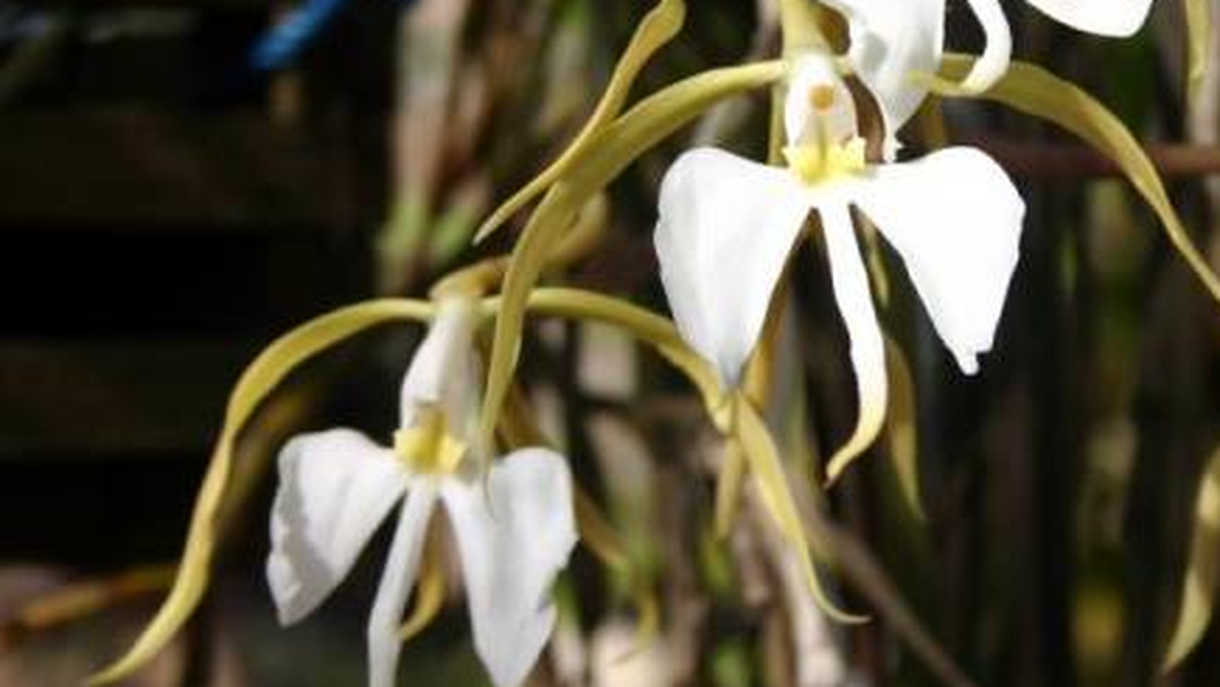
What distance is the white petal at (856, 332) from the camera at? 41.2 centimeters.
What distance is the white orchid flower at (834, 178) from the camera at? 42.1 centimeters.
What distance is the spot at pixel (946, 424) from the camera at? 57.1 centimeters.
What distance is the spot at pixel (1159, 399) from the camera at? 58.4 centimeters.
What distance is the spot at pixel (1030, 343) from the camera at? 56.2 centimeters.
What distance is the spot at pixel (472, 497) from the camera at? 46.4 centimeters.
